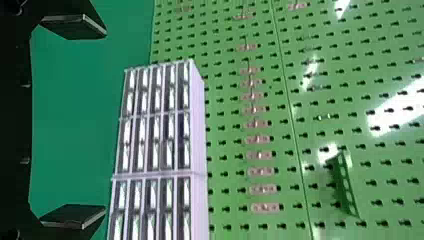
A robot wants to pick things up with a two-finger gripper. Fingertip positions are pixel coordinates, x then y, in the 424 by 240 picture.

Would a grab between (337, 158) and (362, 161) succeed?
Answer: No

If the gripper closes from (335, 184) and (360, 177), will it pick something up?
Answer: Yes

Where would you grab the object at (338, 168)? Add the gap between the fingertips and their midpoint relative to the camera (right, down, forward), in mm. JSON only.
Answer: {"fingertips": [[336, 180], [360, 185]], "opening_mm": 56, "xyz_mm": [345, 157, 548]}

